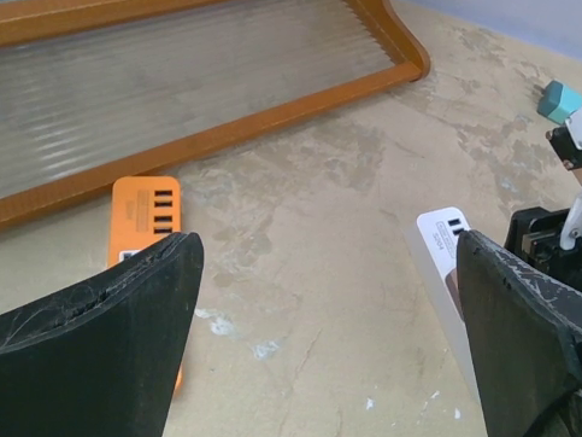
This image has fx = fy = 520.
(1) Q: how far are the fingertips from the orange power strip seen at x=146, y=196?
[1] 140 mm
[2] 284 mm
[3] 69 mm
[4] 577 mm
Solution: [2] 284 mm
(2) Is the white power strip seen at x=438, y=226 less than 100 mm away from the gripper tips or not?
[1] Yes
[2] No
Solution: [2] No
